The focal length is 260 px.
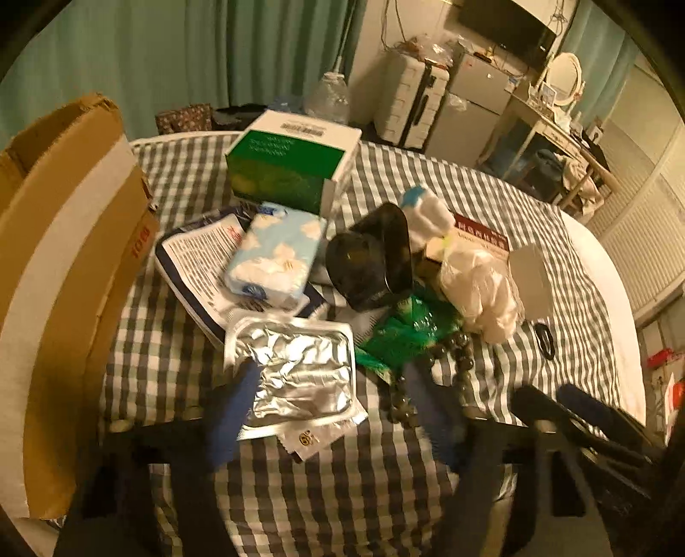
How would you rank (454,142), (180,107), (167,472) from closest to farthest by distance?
(167,472) < (180,107) < (454,142)

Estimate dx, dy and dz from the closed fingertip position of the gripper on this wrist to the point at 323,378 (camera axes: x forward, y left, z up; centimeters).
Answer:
(2.2, 0.5, -1.7)

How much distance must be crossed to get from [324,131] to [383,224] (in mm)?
92

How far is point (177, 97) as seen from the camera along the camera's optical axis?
965mm

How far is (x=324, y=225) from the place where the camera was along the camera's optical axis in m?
0.19

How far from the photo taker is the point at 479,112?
1.08m

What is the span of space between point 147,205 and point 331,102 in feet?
4.05

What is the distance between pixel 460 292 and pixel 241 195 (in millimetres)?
190

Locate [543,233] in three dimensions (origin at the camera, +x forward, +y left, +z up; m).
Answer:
(0.302, -0.327, 0.092)

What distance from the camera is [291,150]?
17.1cm

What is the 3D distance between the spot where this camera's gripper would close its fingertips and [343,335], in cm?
4.3

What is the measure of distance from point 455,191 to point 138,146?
435 mm

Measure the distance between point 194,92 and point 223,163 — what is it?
151.0 cm

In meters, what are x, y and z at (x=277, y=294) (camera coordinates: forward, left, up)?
(0.157, 0.033, -0.001)

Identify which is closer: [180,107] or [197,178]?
[197,178]

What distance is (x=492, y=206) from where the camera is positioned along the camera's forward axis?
0.30 meters

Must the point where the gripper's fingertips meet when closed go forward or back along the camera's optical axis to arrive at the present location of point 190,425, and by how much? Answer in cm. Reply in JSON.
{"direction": "back", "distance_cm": 6.4}

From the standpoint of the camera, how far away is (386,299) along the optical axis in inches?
7.23

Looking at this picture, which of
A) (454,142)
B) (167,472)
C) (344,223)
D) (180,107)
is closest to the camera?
(167,472)

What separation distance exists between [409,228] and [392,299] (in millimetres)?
57

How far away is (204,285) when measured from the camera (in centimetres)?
15.7

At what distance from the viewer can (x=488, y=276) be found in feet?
0.56

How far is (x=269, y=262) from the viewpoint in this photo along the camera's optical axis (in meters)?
0.16

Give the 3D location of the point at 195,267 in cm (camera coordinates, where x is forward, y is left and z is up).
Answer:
(15.8, 9.1, 1.7)

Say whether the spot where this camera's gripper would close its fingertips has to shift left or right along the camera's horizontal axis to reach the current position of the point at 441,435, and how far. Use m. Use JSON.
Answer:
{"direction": "right", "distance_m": 0.036}

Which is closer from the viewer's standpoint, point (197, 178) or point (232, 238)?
point (232, 238)

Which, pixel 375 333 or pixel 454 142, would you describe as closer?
pixel 375 333
